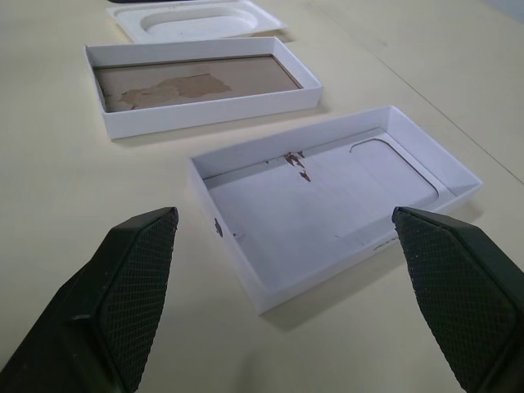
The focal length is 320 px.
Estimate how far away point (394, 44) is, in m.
0.370
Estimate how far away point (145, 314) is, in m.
0.073
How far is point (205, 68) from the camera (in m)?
0.289
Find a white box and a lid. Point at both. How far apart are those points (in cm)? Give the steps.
White box: at (299, 216), depth ≈ 19.2 cm
Lid: at (208, 20), depth ≈ 35.3 cm
Gap across the image ≈ 22.1 cm
Depth gap = 35.3 - 19.2 = 16.1 cm
Straight-line distance = √(gap across the image² + depth gap²) = √(22.1² + 16.1²) = 27.3 cm
